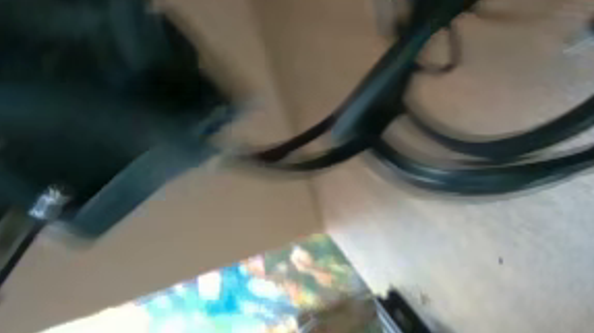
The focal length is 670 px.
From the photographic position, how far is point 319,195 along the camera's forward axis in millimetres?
925

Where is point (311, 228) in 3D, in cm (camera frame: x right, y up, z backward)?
(2.5, -9.4, -102.4)

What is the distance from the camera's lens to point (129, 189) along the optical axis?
169 mm

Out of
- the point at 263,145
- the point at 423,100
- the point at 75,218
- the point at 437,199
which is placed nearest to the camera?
the point at 75,218

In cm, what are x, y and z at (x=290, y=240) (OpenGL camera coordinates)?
(-0.6, -11.3, -102.5)

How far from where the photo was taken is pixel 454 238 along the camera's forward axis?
418mm

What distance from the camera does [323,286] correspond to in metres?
3.091

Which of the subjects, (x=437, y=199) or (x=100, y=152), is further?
(x=437, y=199)

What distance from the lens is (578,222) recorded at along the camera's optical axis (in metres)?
0.258

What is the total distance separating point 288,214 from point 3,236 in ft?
2.711

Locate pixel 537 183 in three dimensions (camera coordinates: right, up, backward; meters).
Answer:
(0.099, -0.007, -0.267)

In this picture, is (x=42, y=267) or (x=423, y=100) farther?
(x=42, y=267)

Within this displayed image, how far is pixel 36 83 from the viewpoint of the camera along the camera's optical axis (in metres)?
0.151

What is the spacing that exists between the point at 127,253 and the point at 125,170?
2.779ft

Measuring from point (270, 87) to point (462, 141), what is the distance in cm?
62.5

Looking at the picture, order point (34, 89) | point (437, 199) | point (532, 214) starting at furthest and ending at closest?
point (437, 199) > point (532, 214) > point (34, 89)

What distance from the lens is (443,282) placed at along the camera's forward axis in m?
0.478

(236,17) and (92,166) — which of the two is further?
(236,17)

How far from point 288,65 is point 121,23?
0.654 meters

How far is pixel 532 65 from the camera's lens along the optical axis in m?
0.252

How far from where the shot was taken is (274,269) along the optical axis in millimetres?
3183

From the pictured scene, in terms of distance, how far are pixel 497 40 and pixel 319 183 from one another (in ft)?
2.042

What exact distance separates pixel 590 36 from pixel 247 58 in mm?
747
